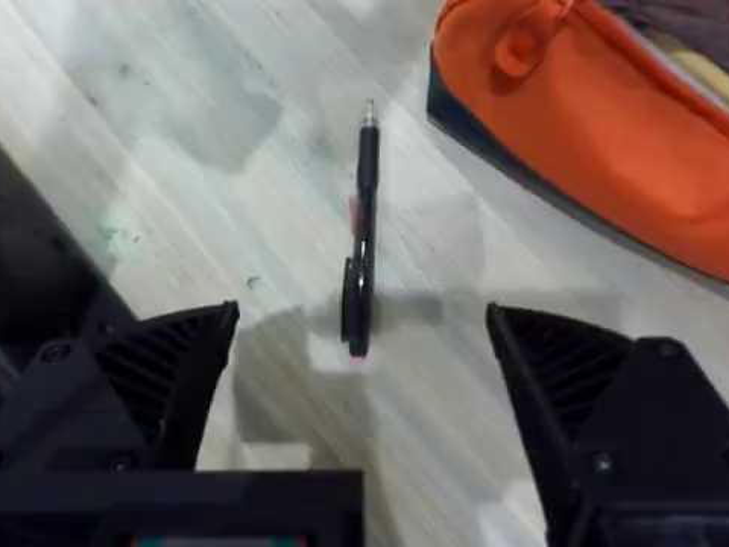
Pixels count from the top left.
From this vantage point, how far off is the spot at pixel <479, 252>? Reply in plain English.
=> Somewhere near 310 mm.
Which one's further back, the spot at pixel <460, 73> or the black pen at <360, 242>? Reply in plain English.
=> The more distant is the black pen at <360, 242>.
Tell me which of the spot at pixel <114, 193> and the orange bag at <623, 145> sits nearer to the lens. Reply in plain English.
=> the orange bag at <623, 145>
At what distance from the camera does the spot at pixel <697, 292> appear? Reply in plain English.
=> Roughly 299 mm from the viewpoint.
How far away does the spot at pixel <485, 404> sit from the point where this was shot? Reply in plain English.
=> Looks like 307 mm.
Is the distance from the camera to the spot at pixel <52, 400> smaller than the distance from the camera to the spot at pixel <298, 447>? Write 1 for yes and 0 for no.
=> 1
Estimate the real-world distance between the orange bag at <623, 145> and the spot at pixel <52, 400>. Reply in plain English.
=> Around 237 mm, point to point.
